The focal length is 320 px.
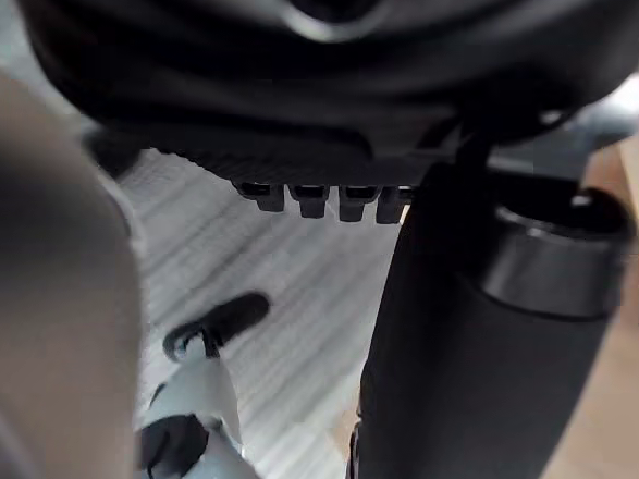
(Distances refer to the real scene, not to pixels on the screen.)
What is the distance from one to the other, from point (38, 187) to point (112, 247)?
23 mm

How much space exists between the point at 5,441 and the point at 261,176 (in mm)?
80

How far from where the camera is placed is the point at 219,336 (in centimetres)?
61.4

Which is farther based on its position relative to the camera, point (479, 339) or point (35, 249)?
point (35, 249)

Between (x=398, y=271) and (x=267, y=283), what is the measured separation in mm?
610

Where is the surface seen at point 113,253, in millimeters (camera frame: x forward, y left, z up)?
(102, 62, -4)

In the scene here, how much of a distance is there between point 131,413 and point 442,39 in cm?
12.2

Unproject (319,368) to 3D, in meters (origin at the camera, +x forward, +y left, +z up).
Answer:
(0.731, 0.000, -0.294)

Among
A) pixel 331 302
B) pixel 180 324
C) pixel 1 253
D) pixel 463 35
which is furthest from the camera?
pixel 331 302

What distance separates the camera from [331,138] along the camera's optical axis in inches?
2.21

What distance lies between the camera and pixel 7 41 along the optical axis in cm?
46.5

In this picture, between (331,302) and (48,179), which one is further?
(331,302)

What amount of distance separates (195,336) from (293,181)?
1.933 ft

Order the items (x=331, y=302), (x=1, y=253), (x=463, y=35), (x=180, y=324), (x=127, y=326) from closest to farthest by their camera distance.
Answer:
1. (x=463, y=35)
2. (x=1, y=253)
3. (x=127, y=326)
4. (x=180, y=324)
5. (x=331, y=302)

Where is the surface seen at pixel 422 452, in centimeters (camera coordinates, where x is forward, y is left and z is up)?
(5.8, -1.9, -4.0)

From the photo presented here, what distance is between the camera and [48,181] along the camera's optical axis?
9.2cm

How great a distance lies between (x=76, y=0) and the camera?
43mm

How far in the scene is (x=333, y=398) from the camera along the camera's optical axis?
760 mm

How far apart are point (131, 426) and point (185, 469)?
0.222m

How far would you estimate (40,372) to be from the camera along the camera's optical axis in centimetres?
7.8

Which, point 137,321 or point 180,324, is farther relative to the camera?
point 180,324

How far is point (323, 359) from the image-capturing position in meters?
0.733

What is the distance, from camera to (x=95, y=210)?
0.333 ft
